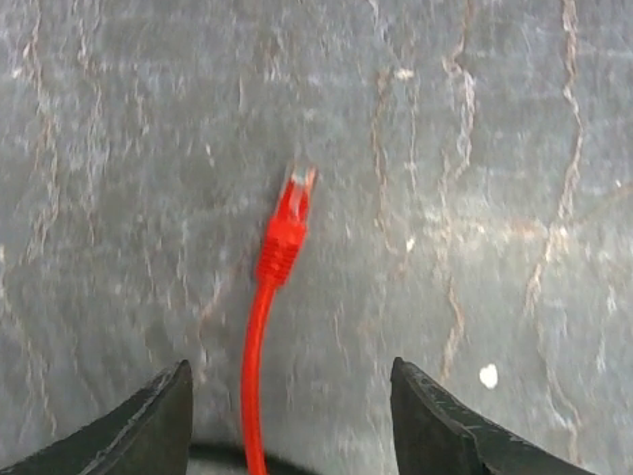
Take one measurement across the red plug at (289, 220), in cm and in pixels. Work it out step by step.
Actual size ~ 4.3 cm
Edge pixels: (271, 285), (304, 168)
Size in pixels = sqrt((304 - 271)**2 + (285 - 168)**2) = 122 px
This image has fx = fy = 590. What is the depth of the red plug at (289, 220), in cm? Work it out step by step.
Depth = focal length * actual size / size in pixels = 590 * 4.3 / 122 = 20.8 cm
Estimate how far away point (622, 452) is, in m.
0.211
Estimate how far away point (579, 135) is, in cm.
20.9
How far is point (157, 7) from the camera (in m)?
0.206
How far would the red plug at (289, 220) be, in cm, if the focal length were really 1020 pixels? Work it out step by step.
Depth = focal length * actual size / size in pixels = 1020 * 4.3 / 122 = 36.0 cm
